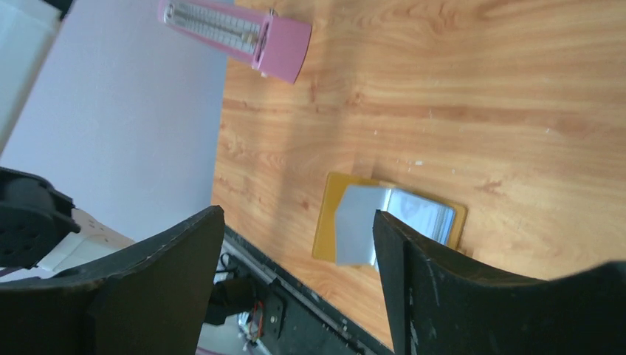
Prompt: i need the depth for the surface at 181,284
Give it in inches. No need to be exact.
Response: 4 inches or so.

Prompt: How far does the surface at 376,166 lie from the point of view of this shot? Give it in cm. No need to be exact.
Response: The camera is 38 centimeters from the surface at 376,166.

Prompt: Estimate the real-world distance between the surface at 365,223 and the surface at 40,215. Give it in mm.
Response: About 321 millimeters.

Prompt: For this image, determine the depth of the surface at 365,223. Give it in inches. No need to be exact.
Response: 14 inches.

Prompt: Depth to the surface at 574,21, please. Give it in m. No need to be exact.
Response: Close to 0.24 meters.

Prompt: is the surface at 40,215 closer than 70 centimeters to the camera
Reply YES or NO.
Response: YES

